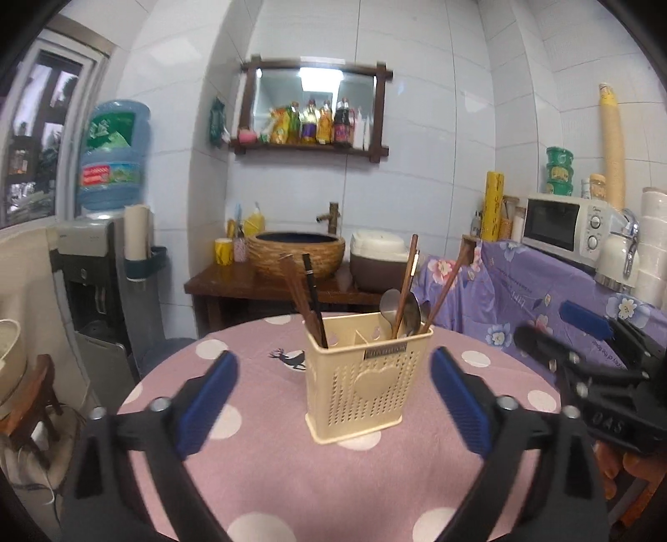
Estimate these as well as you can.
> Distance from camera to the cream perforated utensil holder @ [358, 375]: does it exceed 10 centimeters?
Yes.
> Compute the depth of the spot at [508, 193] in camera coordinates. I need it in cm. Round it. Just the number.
111
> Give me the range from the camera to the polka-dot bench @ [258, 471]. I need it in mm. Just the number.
228
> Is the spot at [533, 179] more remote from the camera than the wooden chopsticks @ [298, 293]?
Yes.
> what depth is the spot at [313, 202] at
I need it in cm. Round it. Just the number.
121
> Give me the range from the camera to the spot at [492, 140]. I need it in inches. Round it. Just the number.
45
